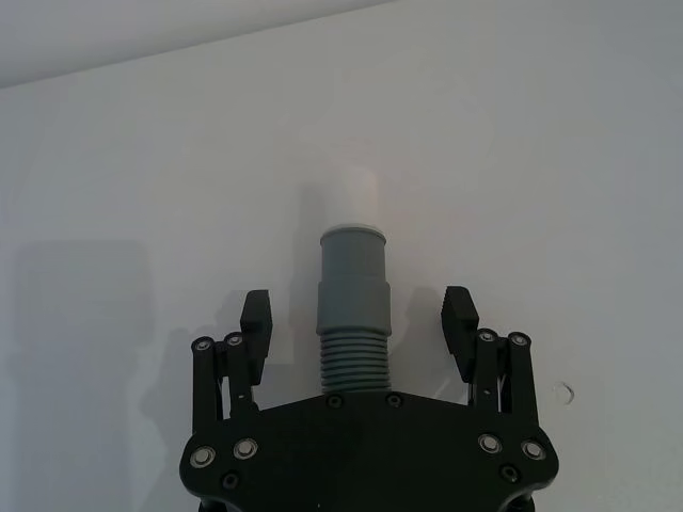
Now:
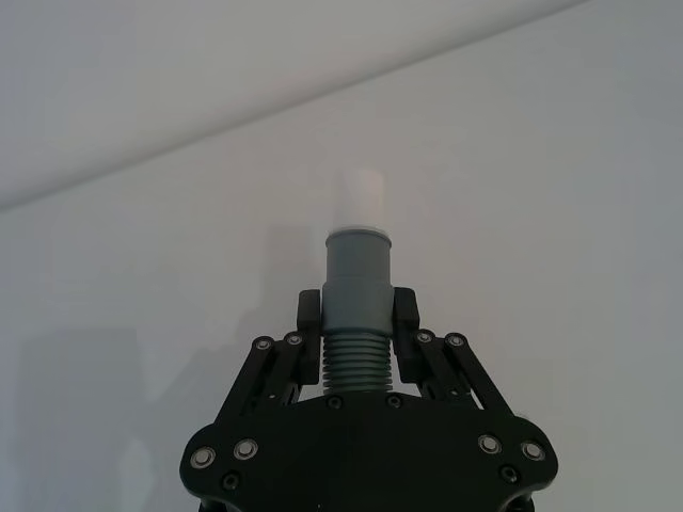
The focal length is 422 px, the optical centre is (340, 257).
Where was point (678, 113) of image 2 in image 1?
out of view
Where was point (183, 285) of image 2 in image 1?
[184, 174]
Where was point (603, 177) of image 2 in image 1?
out of view
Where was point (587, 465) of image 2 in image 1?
[637, 443]
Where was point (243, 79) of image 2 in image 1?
out of view
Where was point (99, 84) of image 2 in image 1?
out of view
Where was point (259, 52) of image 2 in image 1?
out of view
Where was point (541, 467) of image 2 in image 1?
on the gripper
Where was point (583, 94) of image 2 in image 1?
out of view
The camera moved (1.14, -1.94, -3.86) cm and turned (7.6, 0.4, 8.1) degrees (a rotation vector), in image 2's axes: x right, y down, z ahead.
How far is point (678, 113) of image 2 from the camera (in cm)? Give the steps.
Same point in image 1: out of view, so can't triangulate
Estimated depth ≈ 26.6 cm
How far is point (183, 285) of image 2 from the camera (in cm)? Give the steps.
Same point in image 1: (184, 174)
Lens distortion: small
Corrected for the turn = (184, 174) rotated by (-7.6, -0.4, -8.1) degrees = (177, 253)
Shift in y = 253 − 285 = -32 px
Pixels from centre = 253 − 257 = -4 px
Depth = (focal length × move down − pixels from centre × move ahead) / shift = (422 × (-1.94) − (-4) × (-3.86)) / (-32) = (-818.68 − 15.44) / (-32) = -834.12 / (-32) = 26.1 cm
